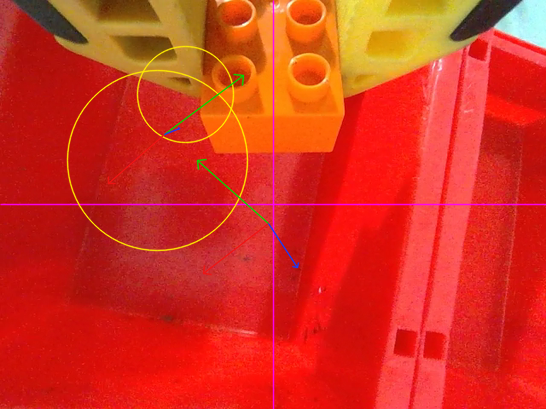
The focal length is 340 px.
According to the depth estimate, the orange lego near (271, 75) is seven centimetres from the camera.
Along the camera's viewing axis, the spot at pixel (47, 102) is nine centimetres out.
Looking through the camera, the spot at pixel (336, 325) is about eleven centimetres away.
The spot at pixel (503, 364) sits seventeen centimetres from the camera.
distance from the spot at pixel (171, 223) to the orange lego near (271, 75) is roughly ten centimetres
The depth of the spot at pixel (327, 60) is seven centimetres.
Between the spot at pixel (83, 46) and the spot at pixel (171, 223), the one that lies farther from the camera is the spot at pixel (171, 223).
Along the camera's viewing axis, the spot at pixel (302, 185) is sixteen centimetres out.
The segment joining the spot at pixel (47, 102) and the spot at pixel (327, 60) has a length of eight centimetres.
